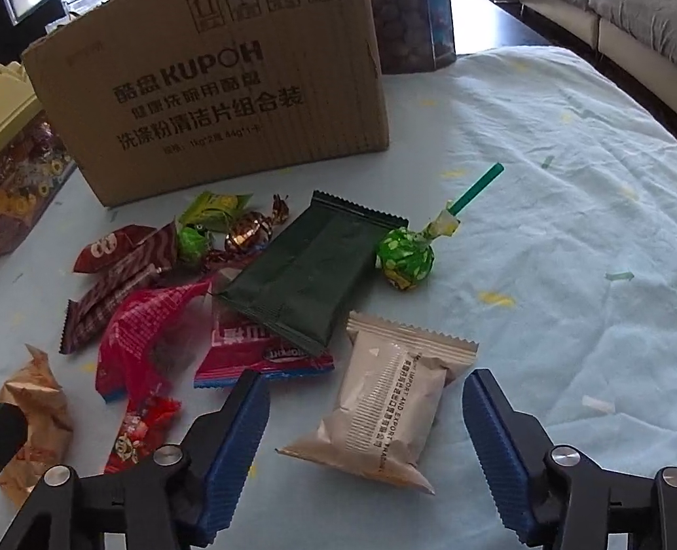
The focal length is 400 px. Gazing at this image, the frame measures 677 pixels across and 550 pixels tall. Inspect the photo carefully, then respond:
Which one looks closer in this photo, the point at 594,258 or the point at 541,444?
the point at 541,444

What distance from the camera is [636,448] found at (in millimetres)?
107

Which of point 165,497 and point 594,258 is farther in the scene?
point 594,258

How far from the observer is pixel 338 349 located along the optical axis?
166 millimetres

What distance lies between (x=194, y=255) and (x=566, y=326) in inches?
7.18

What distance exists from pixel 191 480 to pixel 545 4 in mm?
1739

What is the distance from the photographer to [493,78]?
305mm

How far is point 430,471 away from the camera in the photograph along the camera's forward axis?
0.13 metres

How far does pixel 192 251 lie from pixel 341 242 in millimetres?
80

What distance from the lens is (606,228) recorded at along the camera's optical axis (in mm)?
176

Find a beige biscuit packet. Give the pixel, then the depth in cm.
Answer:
(393, 406), 11.9 cm

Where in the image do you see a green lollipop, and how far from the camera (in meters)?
[406,262], 0.168 meters

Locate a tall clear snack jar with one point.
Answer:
(406, 0)

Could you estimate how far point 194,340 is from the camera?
184 millimetres

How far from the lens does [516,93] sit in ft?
0.93

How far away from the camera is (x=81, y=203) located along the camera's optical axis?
31.3 centimetres

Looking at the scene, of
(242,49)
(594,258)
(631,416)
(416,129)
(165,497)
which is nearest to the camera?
(165,497)

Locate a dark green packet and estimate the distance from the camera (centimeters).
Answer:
(308, 275), 16.9 centimeters

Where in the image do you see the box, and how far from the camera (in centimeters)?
(223,78), 21.1 centimeters

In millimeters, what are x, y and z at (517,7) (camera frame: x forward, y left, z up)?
(1476, -833, 1281)

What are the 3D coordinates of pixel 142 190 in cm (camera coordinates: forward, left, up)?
(27.8, 15.0, 6.3)

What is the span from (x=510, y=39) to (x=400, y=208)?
341mm
